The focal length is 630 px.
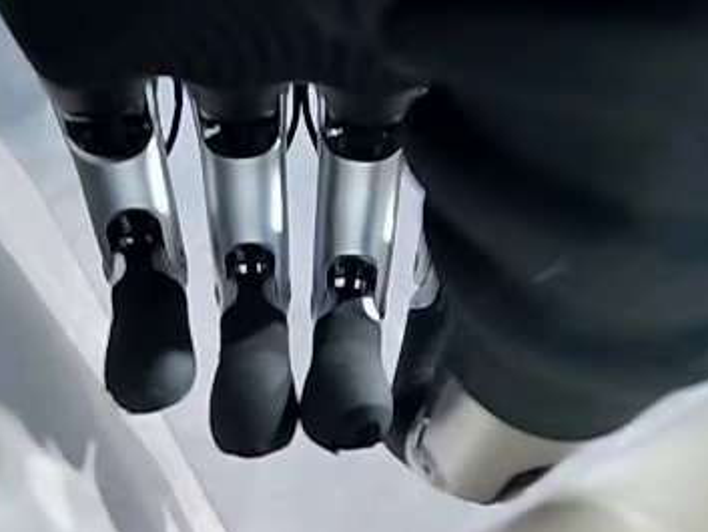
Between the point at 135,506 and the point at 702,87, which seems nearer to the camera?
the point at 702,87

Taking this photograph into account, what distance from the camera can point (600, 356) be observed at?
2.82 inches

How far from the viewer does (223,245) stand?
0.474 ft

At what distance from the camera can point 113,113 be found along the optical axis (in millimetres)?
118

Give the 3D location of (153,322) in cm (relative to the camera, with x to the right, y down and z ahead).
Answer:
(-4.0, 1.1, 12.2)

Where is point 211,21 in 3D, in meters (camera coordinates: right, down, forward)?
(-0.014, -0.023, 0.066)

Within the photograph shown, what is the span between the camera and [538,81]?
0.176 ft

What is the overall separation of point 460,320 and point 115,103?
0.07 metres

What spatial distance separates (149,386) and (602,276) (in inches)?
3.32

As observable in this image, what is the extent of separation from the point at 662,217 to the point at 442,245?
0.081ft

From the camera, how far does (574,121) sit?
54mm

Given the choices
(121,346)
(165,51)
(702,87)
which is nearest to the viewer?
(702,87)

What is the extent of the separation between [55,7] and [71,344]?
0.358ft

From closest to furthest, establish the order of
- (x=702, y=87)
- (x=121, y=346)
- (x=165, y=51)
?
(x=702, y=87) < (x=165, y=51) < (x=121, y=346)

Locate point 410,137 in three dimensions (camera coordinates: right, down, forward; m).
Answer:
(0.006, -0.013, 0.071)

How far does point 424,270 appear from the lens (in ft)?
0.35

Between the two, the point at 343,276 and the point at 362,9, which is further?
the point at 343,276

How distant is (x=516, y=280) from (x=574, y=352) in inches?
0.47

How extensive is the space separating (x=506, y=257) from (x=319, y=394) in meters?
0.06

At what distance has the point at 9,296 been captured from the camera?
0.462 feet

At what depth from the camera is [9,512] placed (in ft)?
0.29

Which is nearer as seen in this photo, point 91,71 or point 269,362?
point 91,71

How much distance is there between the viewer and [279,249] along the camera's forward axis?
0.15 metres
